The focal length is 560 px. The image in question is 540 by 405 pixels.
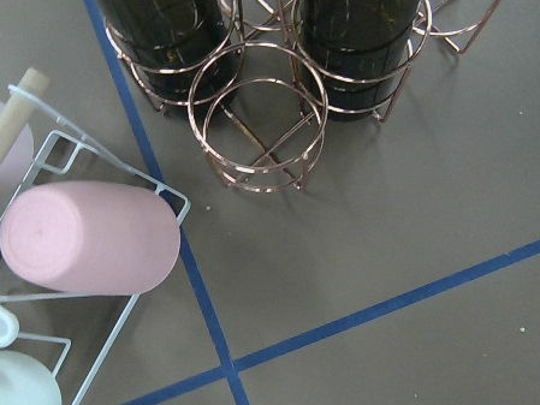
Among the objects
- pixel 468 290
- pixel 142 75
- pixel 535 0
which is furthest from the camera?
pixel 535 0

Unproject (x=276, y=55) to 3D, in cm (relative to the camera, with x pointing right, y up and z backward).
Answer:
(0.5, 12.3, -47.1)

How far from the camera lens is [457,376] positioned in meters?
0.422

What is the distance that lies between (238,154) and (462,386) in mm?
248

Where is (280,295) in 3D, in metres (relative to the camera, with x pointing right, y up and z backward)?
(0.008, -0.073, -0.437)

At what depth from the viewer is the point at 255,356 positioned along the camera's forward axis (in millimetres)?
429

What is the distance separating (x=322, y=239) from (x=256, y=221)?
2.14 inches

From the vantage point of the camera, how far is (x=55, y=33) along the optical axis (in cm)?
48.1

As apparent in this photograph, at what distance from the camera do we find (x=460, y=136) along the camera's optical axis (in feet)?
1.496

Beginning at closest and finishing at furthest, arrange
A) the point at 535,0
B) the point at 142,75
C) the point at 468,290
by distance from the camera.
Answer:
the point at 142,75 < the point at 468,290 < the point at 535,0

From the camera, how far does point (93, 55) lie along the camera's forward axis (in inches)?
18.77

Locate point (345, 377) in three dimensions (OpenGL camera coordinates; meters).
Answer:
(0.058, -0.134, -0.424)

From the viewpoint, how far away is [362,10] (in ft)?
1.034

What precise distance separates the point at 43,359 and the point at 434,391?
30.2cm

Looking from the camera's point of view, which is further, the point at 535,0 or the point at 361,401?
the point at 535,0

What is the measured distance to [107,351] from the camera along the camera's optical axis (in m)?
0.432

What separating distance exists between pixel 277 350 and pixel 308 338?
0.026 meters

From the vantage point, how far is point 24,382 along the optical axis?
31.7 cm

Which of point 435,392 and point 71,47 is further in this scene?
point 71,47

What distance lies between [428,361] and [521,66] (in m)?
0.249

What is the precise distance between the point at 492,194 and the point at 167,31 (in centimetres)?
27.7

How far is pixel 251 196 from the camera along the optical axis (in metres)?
0.452
